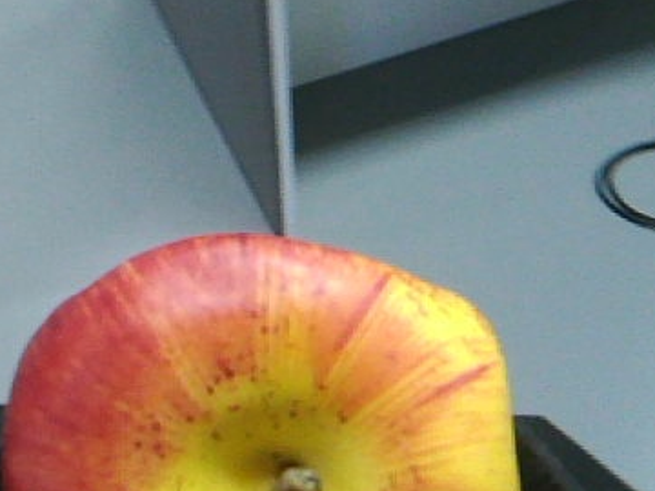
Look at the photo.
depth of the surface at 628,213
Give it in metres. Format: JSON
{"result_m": 1.42}
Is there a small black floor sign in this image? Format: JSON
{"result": false}
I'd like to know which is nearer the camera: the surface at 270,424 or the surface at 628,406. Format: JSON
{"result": "surface at 270,424"}
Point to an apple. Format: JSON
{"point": [266, 480]}
